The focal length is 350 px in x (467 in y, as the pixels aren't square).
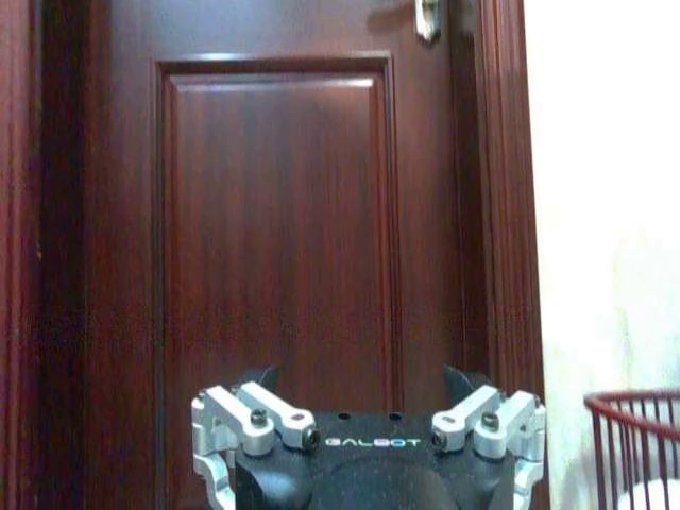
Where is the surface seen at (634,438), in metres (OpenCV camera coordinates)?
(0.353, 0.164, 0.419)

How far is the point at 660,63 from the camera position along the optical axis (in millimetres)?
581

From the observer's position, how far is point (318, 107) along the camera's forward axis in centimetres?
65.2

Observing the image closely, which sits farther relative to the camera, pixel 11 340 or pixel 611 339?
pixel 611 339

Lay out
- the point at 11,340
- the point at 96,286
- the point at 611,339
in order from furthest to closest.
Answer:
the point at 96,286, the point at 611,339, the point at 11,340

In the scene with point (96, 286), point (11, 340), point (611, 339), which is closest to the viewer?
point (11, 340)

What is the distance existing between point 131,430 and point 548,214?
76.6 centimetres

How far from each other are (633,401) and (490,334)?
0.208m

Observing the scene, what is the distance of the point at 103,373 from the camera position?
604 mm

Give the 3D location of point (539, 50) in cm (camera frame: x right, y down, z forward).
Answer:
(32.4, -26.1, 57.4)

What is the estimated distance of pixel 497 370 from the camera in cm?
53.7

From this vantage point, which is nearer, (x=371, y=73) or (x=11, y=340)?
(x=11, y=340)

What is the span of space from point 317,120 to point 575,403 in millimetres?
566

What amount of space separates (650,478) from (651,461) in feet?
0.051

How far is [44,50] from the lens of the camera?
0.533 m

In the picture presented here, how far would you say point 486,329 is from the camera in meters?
0.552

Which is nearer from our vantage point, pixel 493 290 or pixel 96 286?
pixel 493 290

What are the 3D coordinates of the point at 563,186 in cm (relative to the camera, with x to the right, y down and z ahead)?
(35.9, -8.9, 56.5)

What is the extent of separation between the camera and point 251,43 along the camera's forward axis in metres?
0.649

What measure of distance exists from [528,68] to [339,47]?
1.095 ft

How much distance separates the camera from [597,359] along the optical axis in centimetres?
55.1

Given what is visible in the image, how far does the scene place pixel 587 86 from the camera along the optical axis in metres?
0.575

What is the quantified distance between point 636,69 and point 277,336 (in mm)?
705
